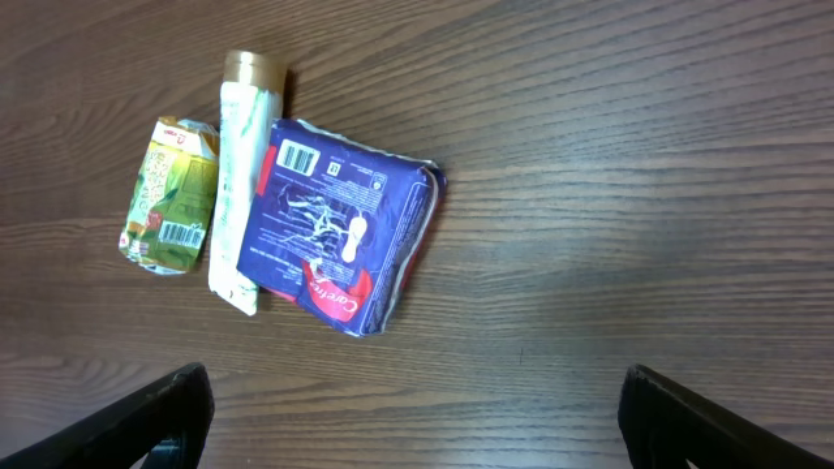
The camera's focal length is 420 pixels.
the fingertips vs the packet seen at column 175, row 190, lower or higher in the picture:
Lower
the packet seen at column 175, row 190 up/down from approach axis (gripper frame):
Down by 4.6 cm
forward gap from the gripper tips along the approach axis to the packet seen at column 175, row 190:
27.1 cm
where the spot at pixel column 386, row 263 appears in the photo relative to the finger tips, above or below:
Above
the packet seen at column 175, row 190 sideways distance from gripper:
Left by 20.7 cm
